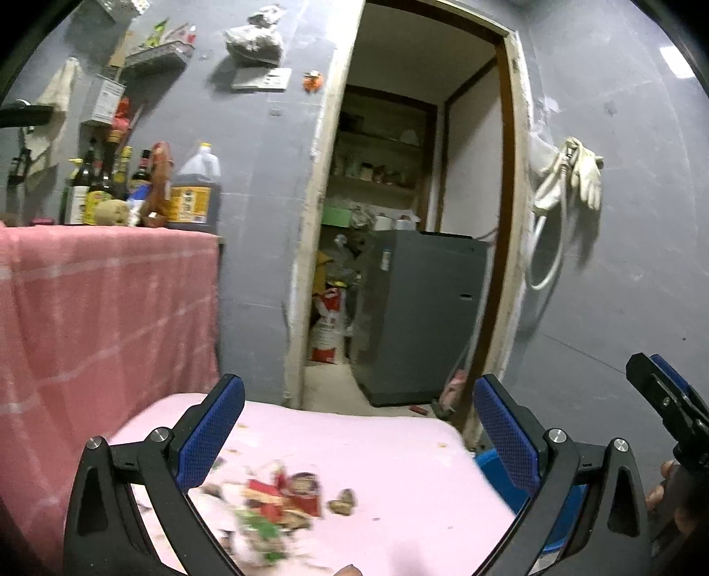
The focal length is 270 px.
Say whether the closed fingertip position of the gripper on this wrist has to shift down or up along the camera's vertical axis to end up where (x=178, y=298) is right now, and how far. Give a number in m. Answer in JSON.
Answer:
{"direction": "up", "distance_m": 0.034}

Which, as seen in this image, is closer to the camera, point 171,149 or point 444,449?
point 444,449

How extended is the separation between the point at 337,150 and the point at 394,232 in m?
1.132

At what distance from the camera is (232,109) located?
1.907 feet

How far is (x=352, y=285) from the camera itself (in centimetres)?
175.4

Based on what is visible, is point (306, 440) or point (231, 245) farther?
point (231, 245)

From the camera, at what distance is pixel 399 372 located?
4.043 ft

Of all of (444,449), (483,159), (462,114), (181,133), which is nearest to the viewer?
(444,449)

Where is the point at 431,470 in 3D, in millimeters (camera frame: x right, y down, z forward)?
(92, 207, 271)

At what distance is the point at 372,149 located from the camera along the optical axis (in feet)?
6.142

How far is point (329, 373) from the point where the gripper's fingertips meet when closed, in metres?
1.505

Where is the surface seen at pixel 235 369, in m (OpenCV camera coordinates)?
(-0.358, 0.210, 0.731)

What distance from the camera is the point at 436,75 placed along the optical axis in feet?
4.544

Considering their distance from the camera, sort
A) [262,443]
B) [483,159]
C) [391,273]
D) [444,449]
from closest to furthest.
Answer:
[262,443]
[444,449]
[391,273]
[483,159]

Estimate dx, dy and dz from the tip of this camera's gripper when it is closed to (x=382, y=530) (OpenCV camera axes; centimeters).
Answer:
(2.5, 17.9, 5.2)

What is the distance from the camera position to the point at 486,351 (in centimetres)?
93.1

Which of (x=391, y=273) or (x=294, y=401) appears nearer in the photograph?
(x=294, y=401)

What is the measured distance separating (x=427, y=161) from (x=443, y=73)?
0.740m

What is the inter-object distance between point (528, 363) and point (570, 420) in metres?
0.295

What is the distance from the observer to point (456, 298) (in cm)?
121.3

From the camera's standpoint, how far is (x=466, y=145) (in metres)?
1.451

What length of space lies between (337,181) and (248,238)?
1398 millimetres

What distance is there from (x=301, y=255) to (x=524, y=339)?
2.723ft

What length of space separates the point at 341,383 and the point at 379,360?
0.378m

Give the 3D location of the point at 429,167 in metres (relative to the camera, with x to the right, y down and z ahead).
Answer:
(0.562, -1.007, 1.860)

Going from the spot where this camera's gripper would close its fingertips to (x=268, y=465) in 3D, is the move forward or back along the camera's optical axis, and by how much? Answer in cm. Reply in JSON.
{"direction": "forward", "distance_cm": 12.4}

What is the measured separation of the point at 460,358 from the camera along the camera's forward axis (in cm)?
118.6
